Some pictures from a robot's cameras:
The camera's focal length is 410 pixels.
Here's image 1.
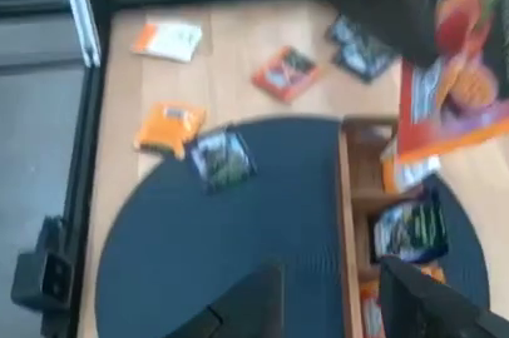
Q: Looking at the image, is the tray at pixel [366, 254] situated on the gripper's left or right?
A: right
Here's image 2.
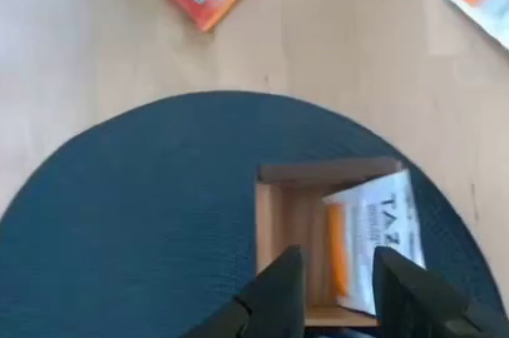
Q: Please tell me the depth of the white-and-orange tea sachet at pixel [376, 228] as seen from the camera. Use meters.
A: 0.195
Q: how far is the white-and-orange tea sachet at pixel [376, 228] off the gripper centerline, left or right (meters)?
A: right 0.027
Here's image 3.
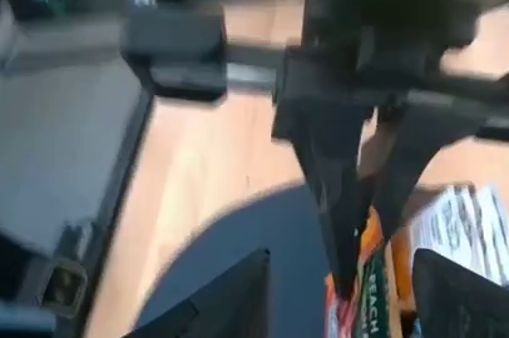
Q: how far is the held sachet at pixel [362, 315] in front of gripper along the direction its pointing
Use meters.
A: 0.038
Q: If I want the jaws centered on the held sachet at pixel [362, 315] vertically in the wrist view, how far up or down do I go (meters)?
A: down 0.039
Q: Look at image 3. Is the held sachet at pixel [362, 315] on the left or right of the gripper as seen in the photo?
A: right
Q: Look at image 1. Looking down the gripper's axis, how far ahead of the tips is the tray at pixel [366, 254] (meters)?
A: 0.266
